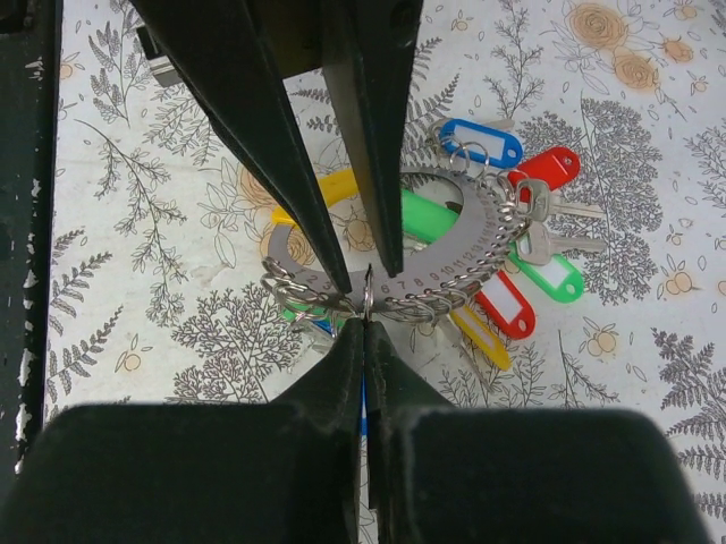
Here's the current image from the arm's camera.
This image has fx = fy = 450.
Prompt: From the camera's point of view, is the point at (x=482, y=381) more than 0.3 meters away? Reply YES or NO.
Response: NO.

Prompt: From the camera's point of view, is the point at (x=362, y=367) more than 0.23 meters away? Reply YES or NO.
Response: NO.

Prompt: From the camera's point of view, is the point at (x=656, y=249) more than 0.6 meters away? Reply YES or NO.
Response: NO.

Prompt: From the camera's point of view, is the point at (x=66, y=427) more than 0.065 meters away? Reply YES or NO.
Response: NO.

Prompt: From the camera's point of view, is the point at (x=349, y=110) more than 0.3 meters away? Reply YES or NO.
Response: NO.

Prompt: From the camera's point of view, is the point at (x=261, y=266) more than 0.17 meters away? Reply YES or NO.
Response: YES.

